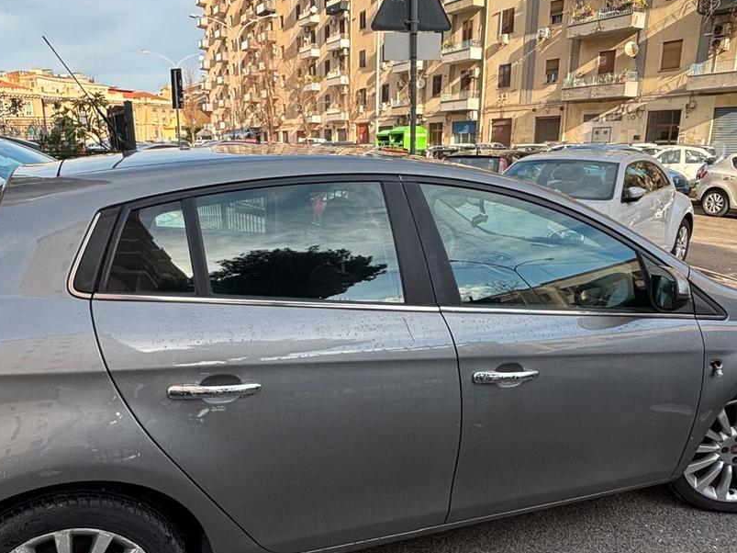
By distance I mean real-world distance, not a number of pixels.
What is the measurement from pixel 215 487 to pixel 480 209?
134cm

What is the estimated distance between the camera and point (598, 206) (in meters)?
7.74

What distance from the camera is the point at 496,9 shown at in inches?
1482

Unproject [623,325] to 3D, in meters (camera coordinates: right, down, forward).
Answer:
(0.95, 0.19, 2.39)

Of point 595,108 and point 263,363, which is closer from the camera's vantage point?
point 263,363

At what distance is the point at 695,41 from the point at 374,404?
32.1 m

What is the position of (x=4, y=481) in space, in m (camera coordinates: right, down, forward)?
(-0.97, 0.55, 1.57)

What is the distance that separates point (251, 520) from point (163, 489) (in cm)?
32

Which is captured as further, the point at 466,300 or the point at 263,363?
the point at 466,300

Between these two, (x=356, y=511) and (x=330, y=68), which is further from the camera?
(x=330, y=68)

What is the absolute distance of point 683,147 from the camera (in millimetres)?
20699

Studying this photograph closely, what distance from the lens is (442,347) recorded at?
205 centimetres

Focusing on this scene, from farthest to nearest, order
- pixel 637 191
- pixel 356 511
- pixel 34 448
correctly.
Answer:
pixel 637 191 → pixel 356 511 → pixel 34 448

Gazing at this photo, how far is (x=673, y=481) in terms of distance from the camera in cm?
287

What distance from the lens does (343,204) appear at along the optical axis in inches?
83.3

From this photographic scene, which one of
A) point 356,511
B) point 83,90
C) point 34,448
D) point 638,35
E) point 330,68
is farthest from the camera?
point 330,68

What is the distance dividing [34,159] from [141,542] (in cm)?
495

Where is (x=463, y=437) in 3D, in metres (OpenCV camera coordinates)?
(0.32, 0.55, 2.13)

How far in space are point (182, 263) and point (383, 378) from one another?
2.36ft

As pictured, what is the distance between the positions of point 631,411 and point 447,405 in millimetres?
834

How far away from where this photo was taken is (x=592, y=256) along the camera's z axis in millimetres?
2501

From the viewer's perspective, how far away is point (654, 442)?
8.35 ft

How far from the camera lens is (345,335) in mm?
1932
